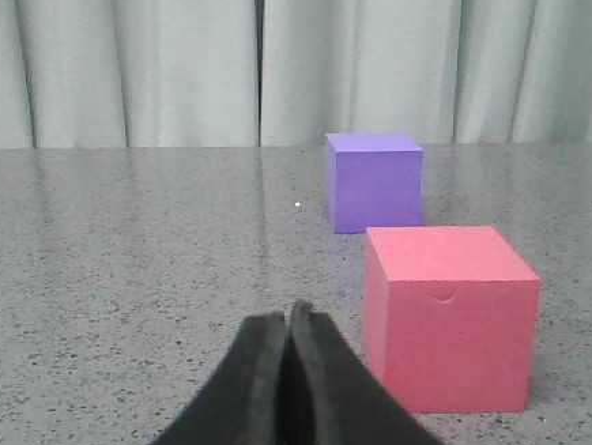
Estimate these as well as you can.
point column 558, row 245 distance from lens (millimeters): 454
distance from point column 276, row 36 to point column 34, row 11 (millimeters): 249
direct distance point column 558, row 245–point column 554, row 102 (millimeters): 330
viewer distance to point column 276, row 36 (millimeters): 684
